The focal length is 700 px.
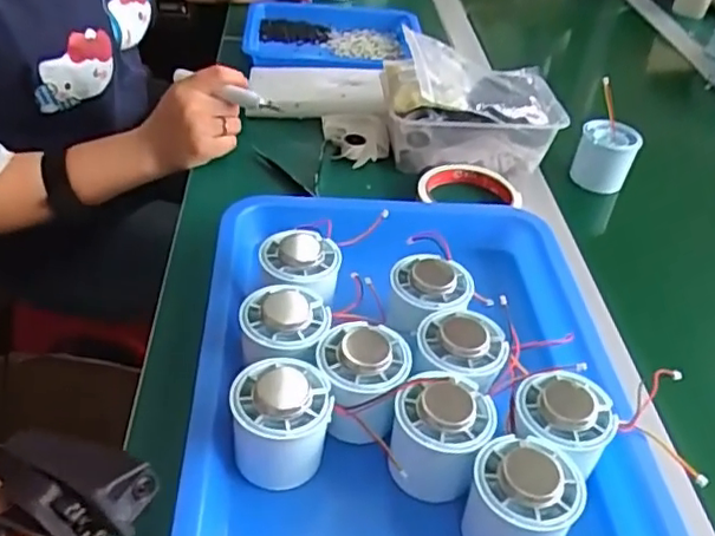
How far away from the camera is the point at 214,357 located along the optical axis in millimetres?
421

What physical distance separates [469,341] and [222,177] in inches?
13.12

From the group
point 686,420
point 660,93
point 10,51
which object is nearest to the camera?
point 10,51

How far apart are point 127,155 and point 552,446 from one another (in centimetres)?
45.4

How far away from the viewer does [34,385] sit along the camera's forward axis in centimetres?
85.3

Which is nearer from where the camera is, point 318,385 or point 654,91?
point 318,385

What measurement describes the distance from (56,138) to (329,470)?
41.5 centimetres

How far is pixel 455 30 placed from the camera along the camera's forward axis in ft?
3.439

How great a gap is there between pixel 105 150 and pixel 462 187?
32.8 cm

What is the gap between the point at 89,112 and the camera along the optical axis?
0.678 meters

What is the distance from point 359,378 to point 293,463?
6.0 cm

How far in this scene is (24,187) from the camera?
62.0 centimetres

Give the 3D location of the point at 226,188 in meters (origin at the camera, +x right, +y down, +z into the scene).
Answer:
(-0.124, -0.075, 0.658)

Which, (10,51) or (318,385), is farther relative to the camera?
(10,51)

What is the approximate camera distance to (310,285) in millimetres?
450

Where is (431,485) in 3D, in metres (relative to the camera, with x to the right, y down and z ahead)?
(0.041, 0.121, 0.386)

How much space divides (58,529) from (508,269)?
0.411m

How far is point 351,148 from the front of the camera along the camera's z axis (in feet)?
2.163

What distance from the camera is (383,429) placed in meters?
0.400

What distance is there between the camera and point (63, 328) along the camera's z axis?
94.9cm

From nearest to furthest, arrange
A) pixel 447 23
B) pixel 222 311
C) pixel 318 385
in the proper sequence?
pixel 318 385, pixel 222 311, pixel 447 23

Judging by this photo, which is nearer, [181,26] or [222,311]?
[222,311]

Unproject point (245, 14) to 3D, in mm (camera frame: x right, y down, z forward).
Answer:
(-158, -356, 976)
